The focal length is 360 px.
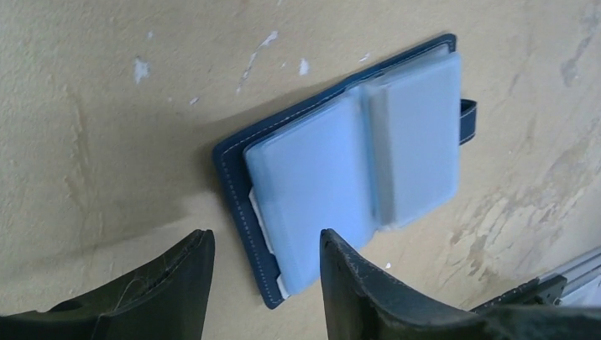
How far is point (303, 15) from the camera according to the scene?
0.512 ft

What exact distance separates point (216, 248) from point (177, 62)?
8.8 centimetres

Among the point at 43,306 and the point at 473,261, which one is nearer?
the point at 43,306

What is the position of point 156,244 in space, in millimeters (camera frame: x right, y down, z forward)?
(-63, 33, 155)

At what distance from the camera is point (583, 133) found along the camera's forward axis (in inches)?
14.91

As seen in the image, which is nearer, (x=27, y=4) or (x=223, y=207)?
(x=27, y=4)

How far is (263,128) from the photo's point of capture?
0.524 ft

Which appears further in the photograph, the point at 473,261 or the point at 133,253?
the point at 473,261

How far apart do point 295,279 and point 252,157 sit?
74 mm

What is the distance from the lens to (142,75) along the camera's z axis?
12.8cm

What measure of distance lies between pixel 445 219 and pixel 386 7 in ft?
0.572

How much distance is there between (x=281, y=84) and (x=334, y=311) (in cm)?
9.9

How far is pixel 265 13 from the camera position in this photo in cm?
14.6

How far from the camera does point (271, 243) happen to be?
17.6cm

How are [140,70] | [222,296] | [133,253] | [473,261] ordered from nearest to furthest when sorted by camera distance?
1. [140,70]
2. [133,253]
3. [222,296]
4. [473,261]

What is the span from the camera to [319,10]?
0.159 m

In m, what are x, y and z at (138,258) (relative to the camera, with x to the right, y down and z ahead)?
(-0.070, 0.038, 0.152)

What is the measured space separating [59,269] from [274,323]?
12.6 cm

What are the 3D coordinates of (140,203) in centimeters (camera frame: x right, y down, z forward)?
(-6.5, 1.4, 14.4)

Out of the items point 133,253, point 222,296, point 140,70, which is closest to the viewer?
point 140,70

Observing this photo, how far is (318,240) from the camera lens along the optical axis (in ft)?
0.620

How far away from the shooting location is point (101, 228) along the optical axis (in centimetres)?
13.8

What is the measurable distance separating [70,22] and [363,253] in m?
0.203
